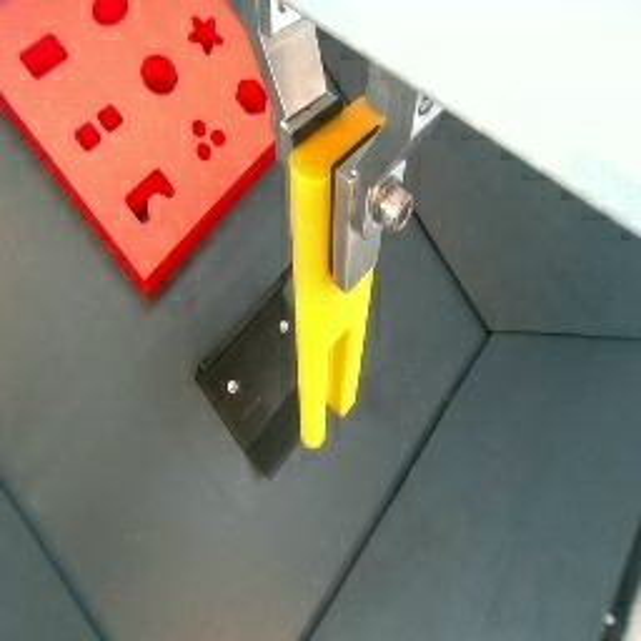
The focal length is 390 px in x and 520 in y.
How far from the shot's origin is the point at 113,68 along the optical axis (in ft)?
1.249

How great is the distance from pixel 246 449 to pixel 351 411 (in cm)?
12.7

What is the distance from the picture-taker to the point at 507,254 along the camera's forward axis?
50.6 centimetres

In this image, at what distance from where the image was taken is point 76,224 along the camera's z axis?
15.37 inches

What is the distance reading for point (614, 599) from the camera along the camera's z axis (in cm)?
34.9

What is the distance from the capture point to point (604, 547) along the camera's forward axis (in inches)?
14.57

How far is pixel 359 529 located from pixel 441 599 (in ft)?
0.319

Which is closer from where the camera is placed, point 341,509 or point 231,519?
point 231,519

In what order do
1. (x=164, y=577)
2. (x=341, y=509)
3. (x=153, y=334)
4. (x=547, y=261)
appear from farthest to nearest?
(x=547, y=261) → (x=341, y=509) → (x=153, y=334) → (x=164, y=577)

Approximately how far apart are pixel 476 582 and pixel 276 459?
21.7cm

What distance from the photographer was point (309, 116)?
0.132 m

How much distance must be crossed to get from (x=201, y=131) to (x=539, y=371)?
0.454 meters

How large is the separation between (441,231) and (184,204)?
0.333 meters

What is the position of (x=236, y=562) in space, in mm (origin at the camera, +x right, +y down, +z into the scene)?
(-76, 180, 386)

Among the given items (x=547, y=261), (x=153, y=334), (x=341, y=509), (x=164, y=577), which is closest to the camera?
(x=164, y=577)

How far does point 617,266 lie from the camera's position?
1.541 ft

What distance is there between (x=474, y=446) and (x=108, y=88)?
484 mm

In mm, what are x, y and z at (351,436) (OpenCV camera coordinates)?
(44, 101, 450)

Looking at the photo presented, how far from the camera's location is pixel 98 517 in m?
0.354

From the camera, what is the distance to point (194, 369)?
15.92 inches

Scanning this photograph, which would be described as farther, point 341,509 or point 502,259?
point 502,259

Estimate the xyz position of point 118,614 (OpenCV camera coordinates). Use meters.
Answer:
(-0.174, 0.198, 0.346)
